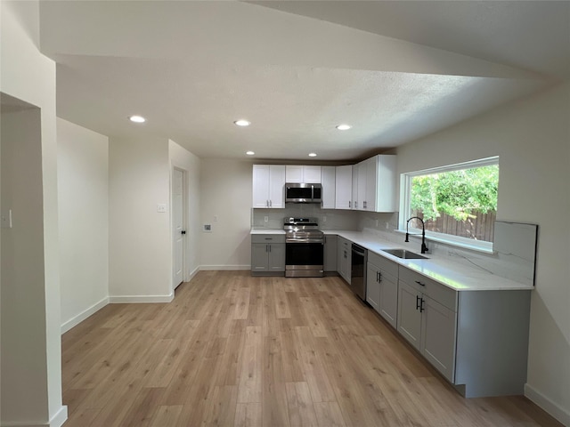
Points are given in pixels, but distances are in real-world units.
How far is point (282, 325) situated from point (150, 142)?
9.62ft

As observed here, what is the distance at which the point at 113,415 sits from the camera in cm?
176

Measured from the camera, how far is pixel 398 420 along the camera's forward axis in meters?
1.75

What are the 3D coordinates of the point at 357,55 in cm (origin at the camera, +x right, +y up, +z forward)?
(44, 96, 159)

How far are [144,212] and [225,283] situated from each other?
1.83 metres

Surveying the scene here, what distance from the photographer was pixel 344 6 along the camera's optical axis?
4.62 feet

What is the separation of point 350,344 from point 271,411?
3.80 ft

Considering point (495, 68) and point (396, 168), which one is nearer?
point (495, 68)

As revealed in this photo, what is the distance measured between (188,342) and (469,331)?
252cm

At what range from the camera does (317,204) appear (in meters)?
5.57

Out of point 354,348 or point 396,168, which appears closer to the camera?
point 354,348

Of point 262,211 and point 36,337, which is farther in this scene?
point 262,211

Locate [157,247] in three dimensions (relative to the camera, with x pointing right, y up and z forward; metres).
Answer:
(-1.77, -0.48, 3.61)

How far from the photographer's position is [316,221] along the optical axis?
5570 millimetres

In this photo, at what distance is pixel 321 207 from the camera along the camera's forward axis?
5.44m

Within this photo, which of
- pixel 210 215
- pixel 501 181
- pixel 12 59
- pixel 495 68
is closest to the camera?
pixel 12 59

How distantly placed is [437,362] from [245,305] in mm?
2338

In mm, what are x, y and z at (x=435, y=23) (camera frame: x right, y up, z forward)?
(826, 1040, 1425)

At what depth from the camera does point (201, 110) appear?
2340mm

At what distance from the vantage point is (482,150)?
94.6 inches

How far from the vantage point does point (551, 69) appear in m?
1.64

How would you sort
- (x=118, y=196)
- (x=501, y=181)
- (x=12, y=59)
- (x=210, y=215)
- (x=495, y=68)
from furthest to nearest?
(x=210, y=215), (x=118, y=196), (x=501, y=181), (x=495, y=68), (x=12, y=59)

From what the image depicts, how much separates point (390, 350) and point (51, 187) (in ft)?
10.1
